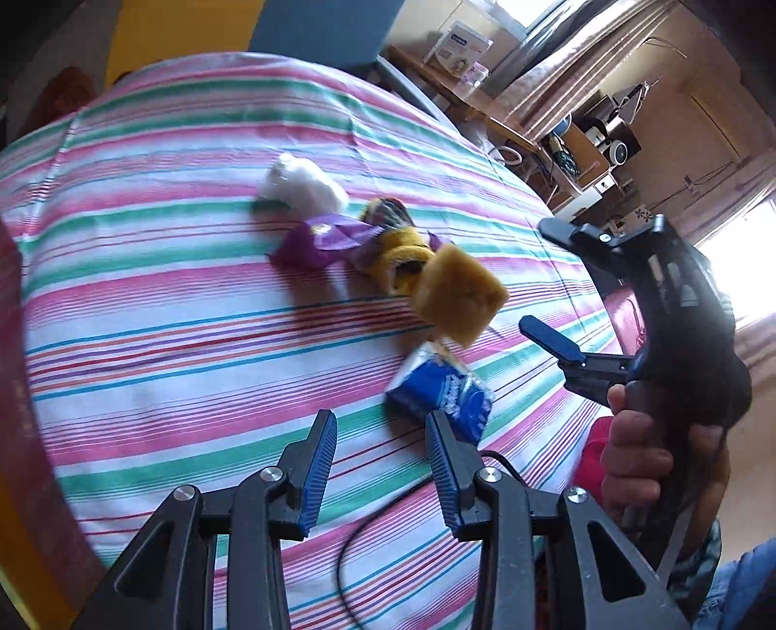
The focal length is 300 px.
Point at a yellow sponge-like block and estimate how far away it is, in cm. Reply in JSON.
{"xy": [456, 294], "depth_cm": 20.4}
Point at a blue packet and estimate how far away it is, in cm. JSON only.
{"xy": [432, 379], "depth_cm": 19.1}
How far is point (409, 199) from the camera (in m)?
0.309
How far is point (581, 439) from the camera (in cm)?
29.6
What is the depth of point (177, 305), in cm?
15.4
